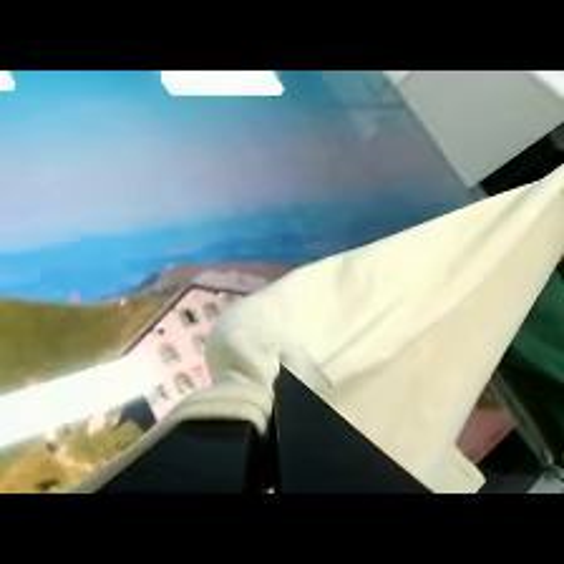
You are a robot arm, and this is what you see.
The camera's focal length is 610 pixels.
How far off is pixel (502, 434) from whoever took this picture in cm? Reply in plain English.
The depth is 85.6 centimeters.
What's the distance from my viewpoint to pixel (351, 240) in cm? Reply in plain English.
Around 86.8 centimeters.
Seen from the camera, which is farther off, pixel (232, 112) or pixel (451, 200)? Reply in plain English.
Pixel (451, 200), I'd say.
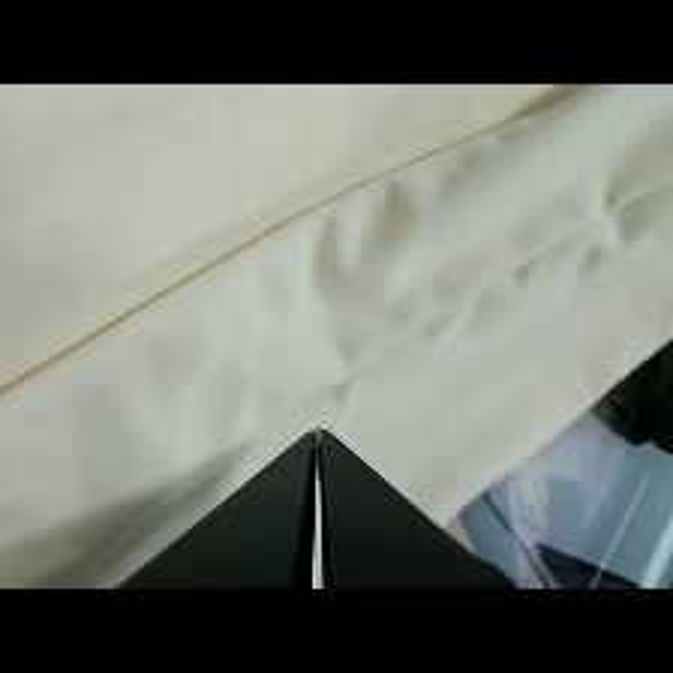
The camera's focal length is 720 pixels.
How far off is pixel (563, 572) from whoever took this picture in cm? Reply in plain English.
The depth is 48.9 centimeters.
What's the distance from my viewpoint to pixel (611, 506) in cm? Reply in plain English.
Around 55.3 centimeters.
